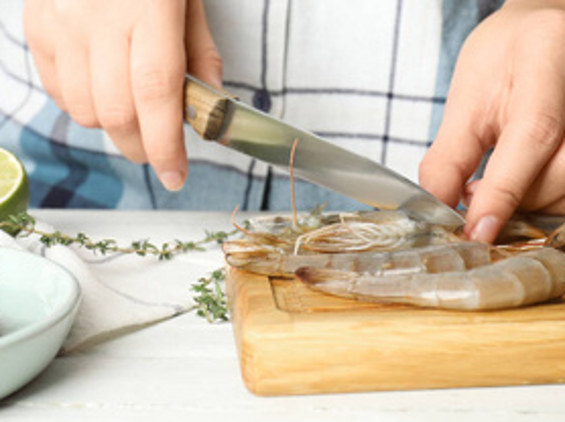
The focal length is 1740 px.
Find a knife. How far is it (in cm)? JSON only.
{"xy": [307, 155], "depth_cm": 81.9}
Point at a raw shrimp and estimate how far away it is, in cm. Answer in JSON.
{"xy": [456, 285], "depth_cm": 69.2}
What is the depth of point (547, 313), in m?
0.693
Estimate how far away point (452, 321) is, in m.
0.683
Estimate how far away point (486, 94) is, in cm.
80.5
